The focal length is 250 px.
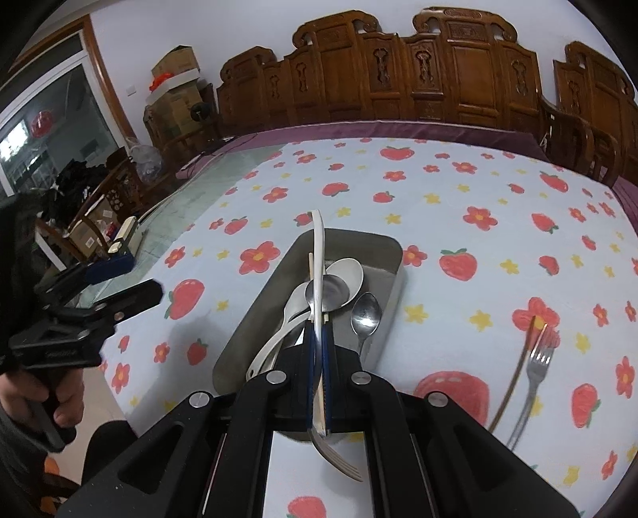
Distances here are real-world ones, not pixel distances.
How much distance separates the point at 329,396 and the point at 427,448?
3.7cm

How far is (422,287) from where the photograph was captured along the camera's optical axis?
0.258 meters

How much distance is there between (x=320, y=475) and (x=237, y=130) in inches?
78.26

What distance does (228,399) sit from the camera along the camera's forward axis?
0.071 metres

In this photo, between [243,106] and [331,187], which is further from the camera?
[243,106]

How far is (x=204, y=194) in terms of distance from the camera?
24.87 inches

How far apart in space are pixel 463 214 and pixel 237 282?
1.158 ft

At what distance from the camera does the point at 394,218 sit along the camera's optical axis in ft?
1.141

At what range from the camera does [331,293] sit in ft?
0.836

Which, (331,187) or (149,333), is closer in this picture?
(149,333)

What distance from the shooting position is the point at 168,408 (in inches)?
8.82

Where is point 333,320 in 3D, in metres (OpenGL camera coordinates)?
(0.017, -0.055, -0.257)

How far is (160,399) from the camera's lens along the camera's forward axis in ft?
0.769

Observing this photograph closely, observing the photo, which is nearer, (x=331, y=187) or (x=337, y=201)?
(x=337, y=201)

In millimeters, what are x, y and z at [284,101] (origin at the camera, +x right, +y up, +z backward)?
(-211, 1052, -1278)

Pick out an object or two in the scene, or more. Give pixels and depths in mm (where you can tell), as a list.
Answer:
- metal fork [538,358]
- brown chopstick [515,381]
- white spoon [347,271]: 265 mm
- steel tray [359,241]: 268 mm
- white-handled fork [318,255]

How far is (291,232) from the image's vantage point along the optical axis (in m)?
0.387

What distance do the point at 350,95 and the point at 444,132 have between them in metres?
0.569
